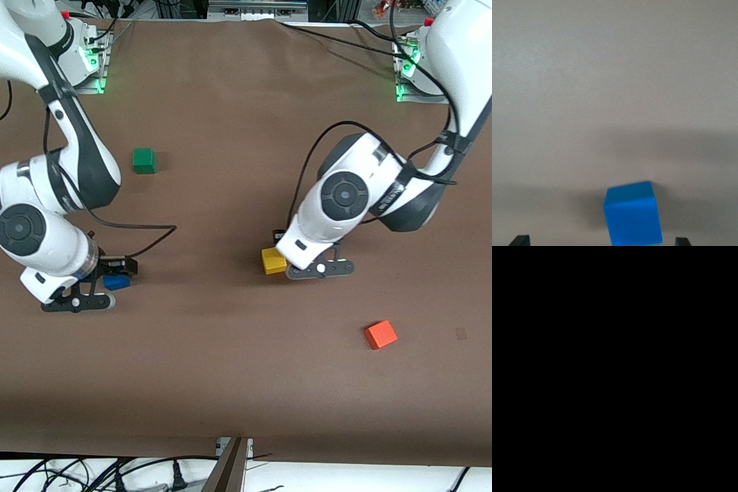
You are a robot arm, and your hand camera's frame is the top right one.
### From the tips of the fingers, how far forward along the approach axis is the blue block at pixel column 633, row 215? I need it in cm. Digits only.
6.6

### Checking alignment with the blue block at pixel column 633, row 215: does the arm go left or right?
right

